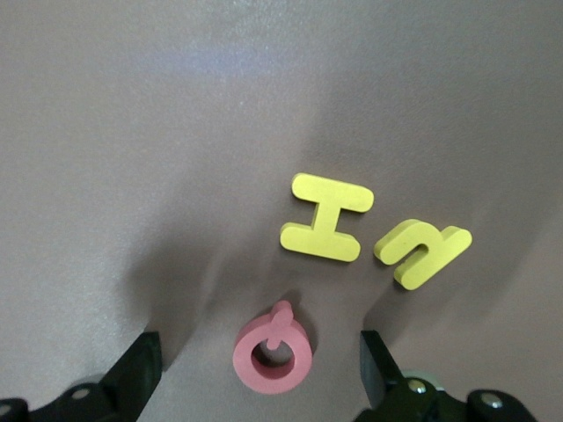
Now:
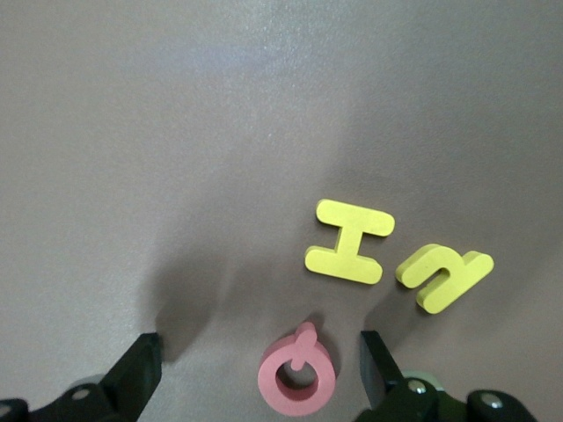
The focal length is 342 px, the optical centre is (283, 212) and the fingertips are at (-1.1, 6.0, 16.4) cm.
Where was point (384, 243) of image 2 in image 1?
[363, 219]
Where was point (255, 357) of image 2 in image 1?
[230, 337]
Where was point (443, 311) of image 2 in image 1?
[421, 287]
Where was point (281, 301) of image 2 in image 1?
[257, 280]
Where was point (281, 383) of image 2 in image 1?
[257, 362]
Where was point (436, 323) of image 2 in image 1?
[414, 299]
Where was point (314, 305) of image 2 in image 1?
[290, 283]
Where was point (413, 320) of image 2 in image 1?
[391, 297]
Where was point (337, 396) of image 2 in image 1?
[314, 372]
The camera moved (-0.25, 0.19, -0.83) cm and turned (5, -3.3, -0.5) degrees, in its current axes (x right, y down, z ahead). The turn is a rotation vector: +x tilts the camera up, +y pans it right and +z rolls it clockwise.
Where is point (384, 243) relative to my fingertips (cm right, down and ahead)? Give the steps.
In image 1: (363, 219)
Lens distortion: small
With the camera's turn undone = (363, 219) rotated by (-5, 3.3, 0.5) degrees = (384, 250)
Disparity in y = 250 - 243 = 7 px, too small to triangulate
Estimated depth: about 14.4 cm
Right of the camera = (x - centre x) * depth / focal length = (384 - 283) * 14.4 / 342 = 4.3 cm
Down from the camera = (y - centre y) * depth / focal length = (243 - 212) * 14.4 / 342 = 1.3 cm
Offset = (right, down, depth) - fingertips = (4.3, 1.3, 14.4) - (-1.1, 6.0, 16.4) = (5.4, -4.7, -2.0) cm
Is that point where the fingertips would close? no
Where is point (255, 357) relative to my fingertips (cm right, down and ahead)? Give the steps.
In image 1: (230, 337)
Lens distortion: small
With the camera's turn undone = (230, 337) rotated by (-5, 3.3, 0.5) degrees = (247, 371)
Disparity in y = 371 - 357 = 14 px
Pixels from centre = 371 - 212 = 159 px
Depth = (focal length * move down - pixels from centre * move ahead) / disparity = (342 * 0.19 - 159 * (-0.83)) / 14 = (64.98 - (-131.97)) / 14 = 196.95 / 14 = 14.1 cm
Right of the camera = (x - centre x) * depth / focal length = (255 - 283) * 14.1 / 342 = -1.2 cm
Down from the camera = (y - centre y) * depth / focal length = (357 - 212) * 14.1 / 342 = 6.0 cm
Offset = (right, down, depth) - fingertips = (-1.2, 6.0, 14.1) - (-1.1, 6.0, 16.4) = (-0.1, 0.0, -2.3) cm
Is that point where the fingertips would close? yes
